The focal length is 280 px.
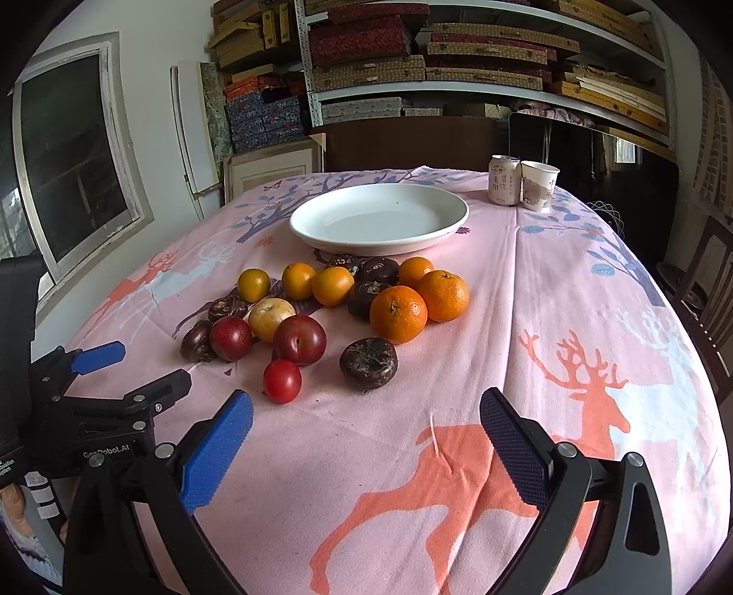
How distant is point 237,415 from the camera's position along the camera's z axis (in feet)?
0.313

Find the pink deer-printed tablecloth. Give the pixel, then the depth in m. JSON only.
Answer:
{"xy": [527, 348], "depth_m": 0.201}

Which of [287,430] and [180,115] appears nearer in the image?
[287,430]

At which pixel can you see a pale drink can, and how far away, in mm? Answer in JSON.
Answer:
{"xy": [504, 180], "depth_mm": 421}

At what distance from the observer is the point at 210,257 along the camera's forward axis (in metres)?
0.401

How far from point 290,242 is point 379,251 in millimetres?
163

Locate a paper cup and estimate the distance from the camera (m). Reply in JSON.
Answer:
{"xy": [539, 184], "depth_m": 0.384}

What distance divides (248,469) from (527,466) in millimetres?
157

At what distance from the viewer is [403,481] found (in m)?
0.137

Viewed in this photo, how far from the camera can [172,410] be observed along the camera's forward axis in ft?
0.607

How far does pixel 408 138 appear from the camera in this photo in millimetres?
1091

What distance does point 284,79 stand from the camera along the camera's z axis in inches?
52.02

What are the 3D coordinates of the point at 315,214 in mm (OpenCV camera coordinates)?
(-84, -156, 430)

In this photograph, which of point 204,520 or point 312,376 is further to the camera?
point 312,376

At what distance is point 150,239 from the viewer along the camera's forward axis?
105.7cm

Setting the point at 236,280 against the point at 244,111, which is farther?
the point at 244,111

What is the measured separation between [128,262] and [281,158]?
0.918 meters

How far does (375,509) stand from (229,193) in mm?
1704

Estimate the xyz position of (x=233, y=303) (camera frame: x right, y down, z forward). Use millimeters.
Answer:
(-138, -9, 266)

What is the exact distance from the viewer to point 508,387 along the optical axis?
178 mm
